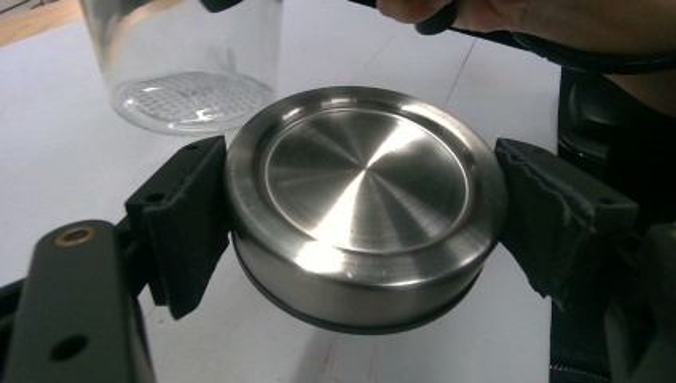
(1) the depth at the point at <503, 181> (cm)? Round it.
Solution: around 10 cm
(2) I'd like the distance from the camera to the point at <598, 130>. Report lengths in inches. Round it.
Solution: around 13 in
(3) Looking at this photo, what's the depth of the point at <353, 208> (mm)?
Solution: around 89 mm
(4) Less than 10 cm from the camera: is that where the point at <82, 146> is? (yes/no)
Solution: no
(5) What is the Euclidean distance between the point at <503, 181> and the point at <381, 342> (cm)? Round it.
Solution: around 12 cm
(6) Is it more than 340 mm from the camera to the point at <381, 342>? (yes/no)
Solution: no
